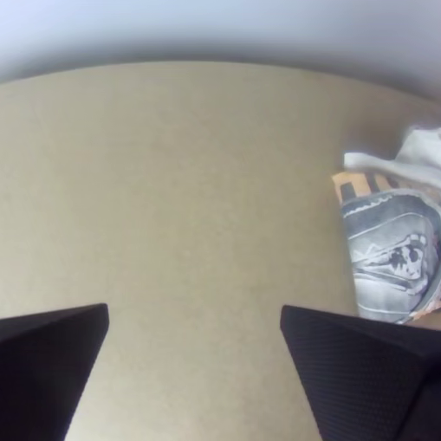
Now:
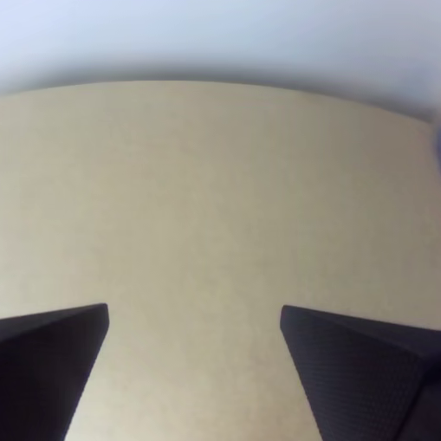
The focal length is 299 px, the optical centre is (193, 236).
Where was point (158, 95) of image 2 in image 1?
[133, 80]
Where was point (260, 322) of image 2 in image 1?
[252, 356]
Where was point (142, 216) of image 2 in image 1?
[112, 233]
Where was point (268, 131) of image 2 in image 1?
[262, 118]
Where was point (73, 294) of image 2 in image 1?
hidden
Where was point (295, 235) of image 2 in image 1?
[295, 247]
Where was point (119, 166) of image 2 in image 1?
[86, 171]
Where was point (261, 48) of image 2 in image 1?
[254, 19]
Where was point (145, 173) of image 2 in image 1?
[115, 178]
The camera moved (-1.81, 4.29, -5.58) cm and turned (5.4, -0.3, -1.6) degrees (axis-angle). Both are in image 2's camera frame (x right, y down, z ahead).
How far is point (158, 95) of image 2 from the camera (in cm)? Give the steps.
In image 1: (133, 80)
Lens distortion: too large to triangulate
Depth by eye ~ 41.3 cm
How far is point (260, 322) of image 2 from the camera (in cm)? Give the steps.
In image 1: (252, 356)
Lens distortion: too large to triangulate
Depth by eye ~ 29.5 cm
